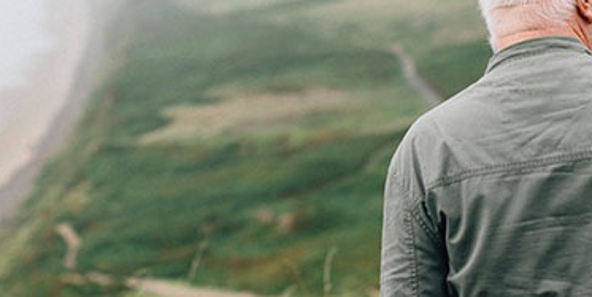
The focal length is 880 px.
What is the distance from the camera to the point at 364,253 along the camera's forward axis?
2183 centimetres

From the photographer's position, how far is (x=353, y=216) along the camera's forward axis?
2590 centimetres

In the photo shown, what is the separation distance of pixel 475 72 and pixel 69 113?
19271mm

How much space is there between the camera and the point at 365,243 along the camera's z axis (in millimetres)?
22680

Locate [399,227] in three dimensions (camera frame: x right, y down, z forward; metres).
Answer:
(0.26, 0.20, 2.21)

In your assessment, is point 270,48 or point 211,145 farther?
point 270,48

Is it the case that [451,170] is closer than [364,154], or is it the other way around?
[451,170]

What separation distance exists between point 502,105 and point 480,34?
142 ft

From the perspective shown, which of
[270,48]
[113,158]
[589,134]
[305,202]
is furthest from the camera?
[270,48]

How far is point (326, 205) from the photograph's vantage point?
1075 inches

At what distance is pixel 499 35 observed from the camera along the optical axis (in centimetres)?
224

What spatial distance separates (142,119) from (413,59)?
45.1 ft

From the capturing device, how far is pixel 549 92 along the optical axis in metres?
2.11

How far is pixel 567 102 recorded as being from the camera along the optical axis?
6.85 ft

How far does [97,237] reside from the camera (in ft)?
90.5

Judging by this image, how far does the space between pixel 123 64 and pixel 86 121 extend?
31.8 feet

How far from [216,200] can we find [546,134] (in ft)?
92.4

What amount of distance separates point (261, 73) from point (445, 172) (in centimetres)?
4430

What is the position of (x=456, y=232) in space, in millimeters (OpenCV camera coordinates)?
(401, 210, 2165)

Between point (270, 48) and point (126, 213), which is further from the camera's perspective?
point (270, 48)

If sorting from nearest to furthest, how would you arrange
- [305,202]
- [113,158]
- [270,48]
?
[305,202] → [113,158] → [270,48]

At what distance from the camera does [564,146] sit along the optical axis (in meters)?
2.07

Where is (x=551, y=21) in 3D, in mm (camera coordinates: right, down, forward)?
(641, -319, 2171)
